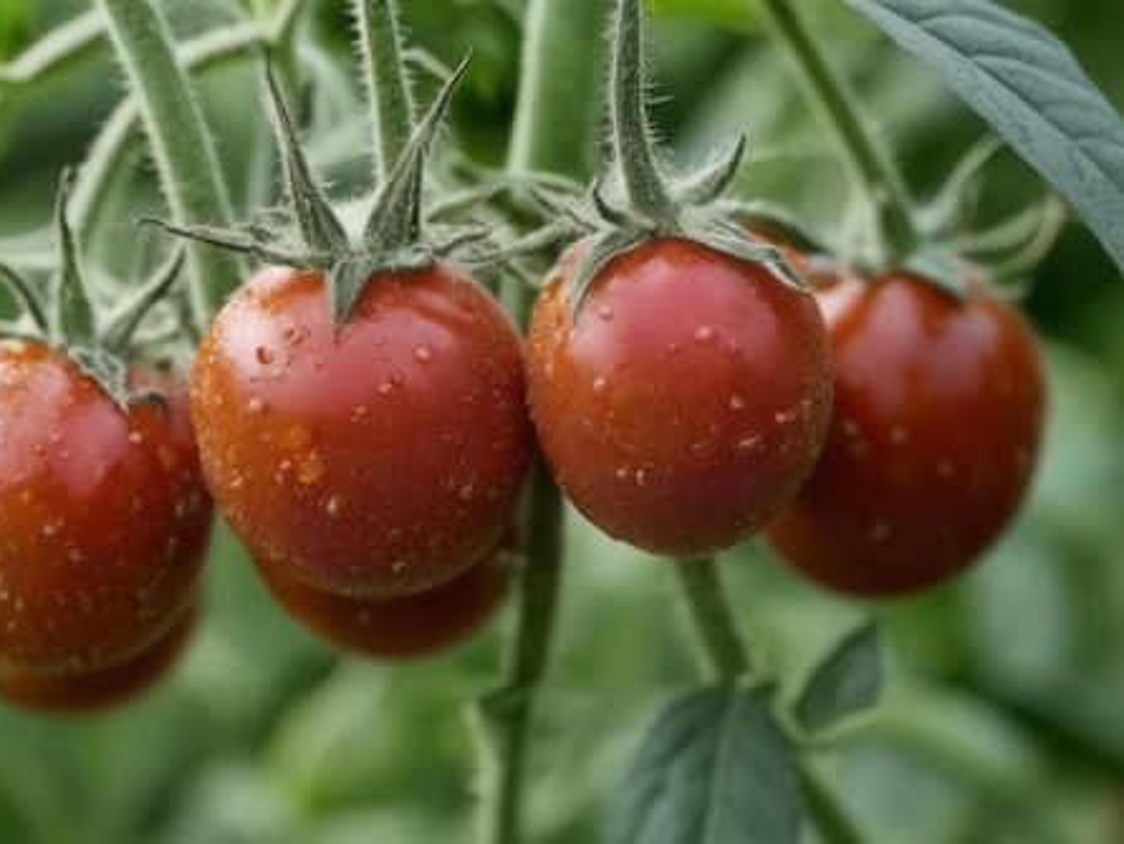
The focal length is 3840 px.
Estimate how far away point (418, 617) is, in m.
0.387
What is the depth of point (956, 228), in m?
0.413
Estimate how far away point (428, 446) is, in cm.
33.7
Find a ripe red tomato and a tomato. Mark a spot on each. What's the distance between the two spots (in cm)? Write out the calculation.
Ripe red tomato: at (364, 428), depth ≈ 33.6 cm
Tomato: at (54, 509), depth ≈ 35.7 cm
Offset across the image ≈ 3.0 cm
Depth offset = 35.7 - 33.6 = 2.1 cm
Straight-line distance = √(offset across the image² + depth offset²) = √(3.0² + 2.1²) = 3.7 cm
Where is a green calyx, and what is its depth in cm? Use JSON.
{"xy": [324, 223], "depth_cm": 34.0}
